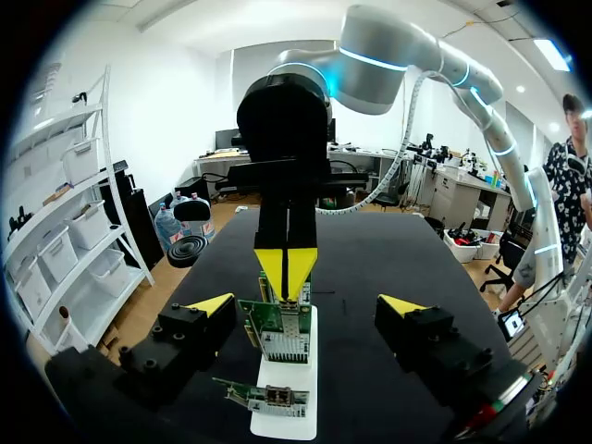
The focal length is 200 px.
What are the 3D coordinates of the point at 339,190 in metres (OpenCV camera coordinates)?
(0.032, -0.033, 0.173)

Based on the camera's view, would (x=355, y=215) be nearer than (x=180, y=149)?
Yes

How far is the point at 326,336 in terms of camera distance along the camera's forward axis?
0.27 m

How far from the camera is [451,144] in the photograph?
2323mm

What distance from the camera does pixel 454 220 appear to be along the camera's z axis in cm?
156.9

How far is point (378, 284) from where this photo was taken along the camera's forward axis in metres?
0.37

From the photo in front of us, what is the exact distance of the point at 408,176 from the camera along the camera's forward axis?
7.625ft

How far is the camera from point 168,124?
1750mm

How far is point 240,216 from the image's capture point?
0.64 metres

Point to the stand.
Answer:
[285,428]

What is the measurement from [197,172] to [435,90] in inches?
155.55

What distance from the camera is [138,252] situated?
109.6cm

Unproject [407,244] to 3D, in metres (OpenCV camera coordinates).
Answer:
(0.286, 0.051, 0.488)

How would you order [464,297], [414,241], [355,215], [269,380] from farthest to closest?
[355,215], [414,241], [464,297], [269,380]

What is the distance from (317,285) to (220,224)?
214.5 cm

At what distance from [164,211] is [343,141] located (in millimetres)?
2536

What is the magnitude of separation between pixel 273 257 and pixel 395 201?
2007 millimetres

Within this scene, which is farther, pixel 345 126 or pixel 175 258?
pixel 345 126
